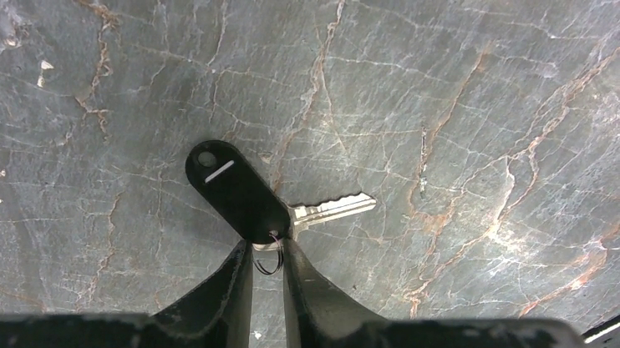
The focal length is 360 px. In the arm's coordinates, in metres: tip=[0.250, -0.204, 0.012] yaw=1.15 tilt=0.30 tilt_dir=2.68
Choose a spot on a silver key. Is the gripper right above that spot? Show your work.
Silver key: pixel (350, 204)
Spot straight below the gripper: (266, 246)
Error right in the picture ≈ 0.033 m
Error up in the picture ≈ 0.018 m
Picture right, in the arm's axes = (cos(yaw), sin(yaw)) = (cos(1.15), sin(1.15)) = (0.408, 0.913)
Picture up, in the arm's axes = (-sin(yaw), cos(yaw)) = (-0.913, 0.408)
Move = error right * picture right + error up * picture up = 0.033 * (0.408, 0.913) + 0.018 * (-0.913, 0.408) = (-0.003, 0.037) m
New position = tip + move = (0.250, -0.204) + (-0.003, 0.037) = (0.247, -0.167) m
Distance to move = sqrt((-0.003)^2 + 0.037^2) = 0.037 m
Lined up (within 0.02 m)? 0.037 >= 0.02, so no
